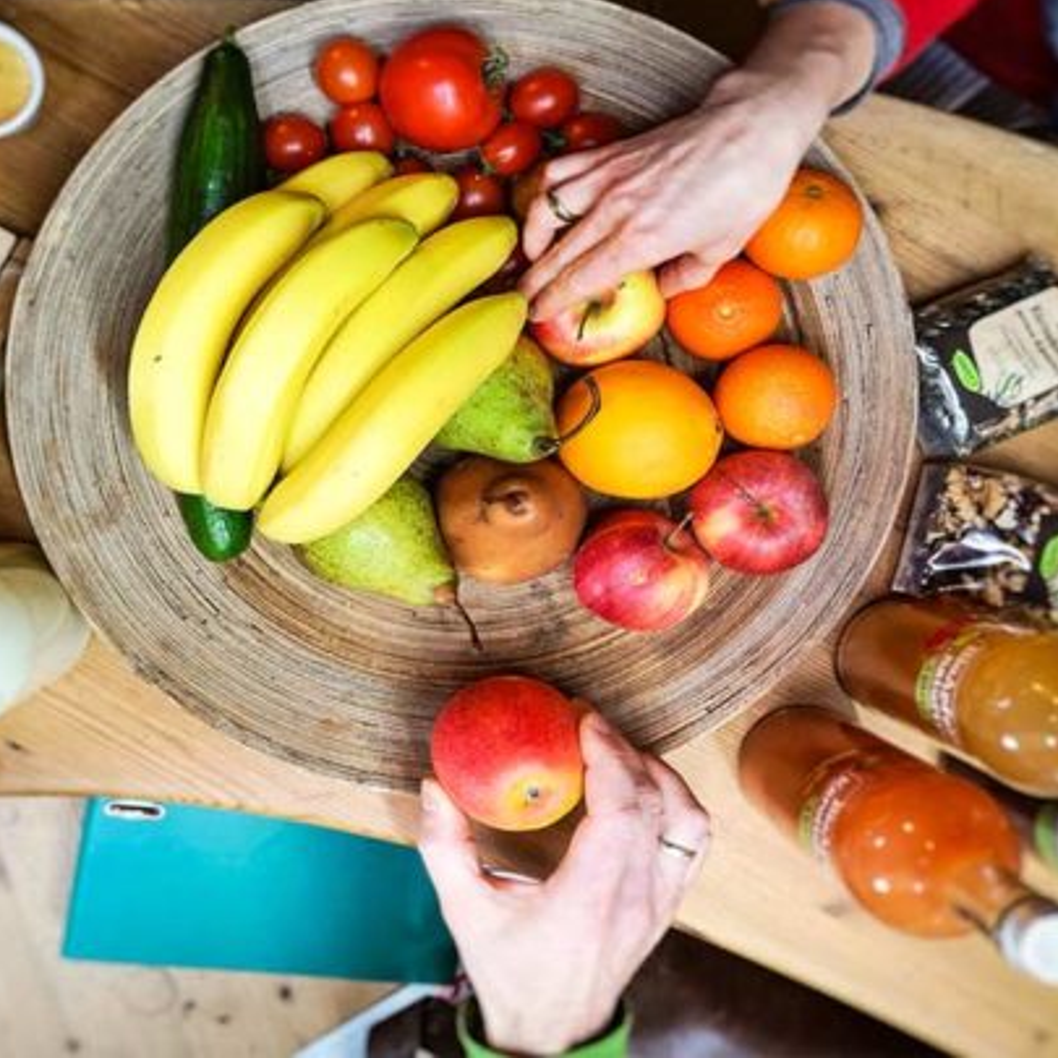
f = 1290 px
The length of the cucumber near (x=197, y=205) is about twenty-six centimetres.
Measured from the camera, the bunch of bananas is sixty-three centimetres away.
The true width of the cucumber near (x=197, y=205) is five centimetres.
The camera sees the glass juice bottle near (x=1030, y=704) at a depth of sixty centimetres.
The bunch of bananas measures twenty-one centimetres across.
